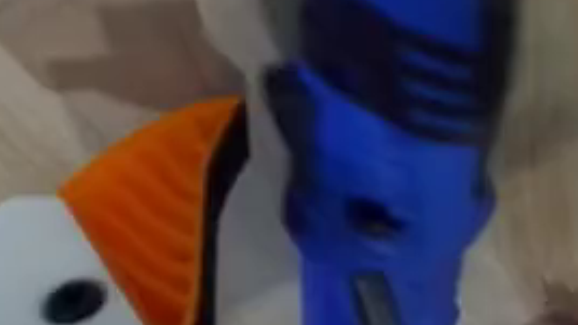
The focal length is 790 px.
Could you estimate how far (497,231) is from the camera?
0.266 m

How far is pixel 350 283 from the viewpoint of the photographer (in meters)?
0.212

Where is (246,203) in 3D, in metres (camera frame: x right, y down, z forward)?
(-0.012, 0.012, 0.243)

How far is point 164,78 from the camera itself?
0.202 m

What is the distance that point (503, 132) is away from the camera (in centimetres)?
22.7

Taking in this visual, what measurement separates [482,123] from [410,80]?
23 millimetres

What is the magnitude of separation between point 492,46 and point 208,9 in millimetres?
66

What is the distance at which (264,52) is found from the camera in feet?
0.649

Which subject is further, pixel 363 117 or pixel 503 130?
pixel 503 130

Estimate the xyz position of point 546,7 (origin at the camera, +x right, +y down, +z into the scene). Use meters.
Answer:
(0.065, -0.039, 0.191)

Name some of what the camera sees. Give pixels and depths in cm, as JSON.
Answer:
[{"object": "blue screwdriver", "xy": [382, 93], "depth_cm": 17.9}]

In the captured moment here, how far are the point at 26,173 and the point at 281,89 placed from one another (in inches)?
2.98

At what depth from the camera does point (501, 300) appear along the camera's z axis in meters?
0.303

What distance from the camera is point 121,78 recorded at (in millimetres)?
202

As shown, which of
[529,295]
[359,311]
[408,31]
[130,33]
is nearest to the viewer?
[408,31]

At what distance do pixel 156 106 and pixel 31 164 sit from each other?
0.039 m

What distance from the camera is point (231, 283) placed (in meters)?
0.275

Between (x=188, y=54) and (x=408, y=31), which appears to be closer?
(x=408, y=31)
